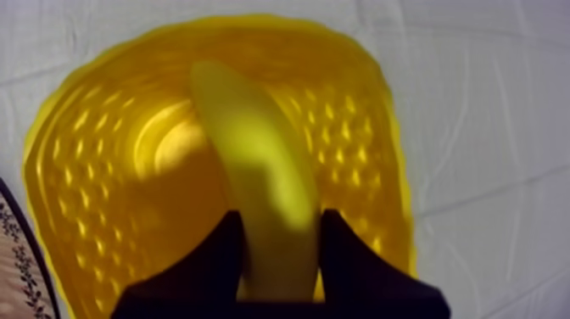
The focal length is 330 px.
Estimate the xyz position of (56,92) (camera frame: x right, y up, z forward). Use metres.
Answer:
(-0.105, 0.030, 0.115)

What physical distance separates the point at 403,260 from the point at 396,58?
17.6cm

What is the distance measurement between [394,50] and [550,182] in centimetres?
28.5

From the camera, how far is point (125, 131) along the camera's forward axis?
199mm

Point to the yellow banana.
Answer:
(259, 161)

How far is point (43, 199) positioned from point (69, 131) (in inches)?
1.45

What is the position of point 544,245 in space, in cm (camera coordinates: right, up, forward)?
(33.6, -11.5, 34.1)

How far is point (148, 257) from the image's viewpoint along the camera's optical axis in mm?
208

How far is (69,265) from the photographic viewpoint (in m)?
0.13

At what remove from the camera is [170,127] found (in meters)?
0.23

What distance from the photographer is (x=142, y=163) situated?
219 millimetres

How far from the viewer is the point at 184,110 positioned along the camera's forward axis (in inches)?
8.79

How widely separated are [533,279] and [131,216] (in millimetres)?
475

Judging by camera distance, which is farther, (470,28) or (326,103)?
(470,28)

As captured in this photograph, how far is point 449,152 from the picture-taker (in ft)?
0.94

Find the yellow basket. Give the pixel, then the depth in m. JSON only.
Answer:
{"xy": [102, 144], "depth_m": 0.174}

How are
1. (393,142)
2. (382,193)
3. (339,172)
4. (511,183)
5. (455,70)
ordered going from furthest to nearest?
1. (511,183)
2. (455,70)
3. (339,172)
4. (382,193)
5. (393,142)

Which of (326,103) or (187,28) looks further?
(326,103)

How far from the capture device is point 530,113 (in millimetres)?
317
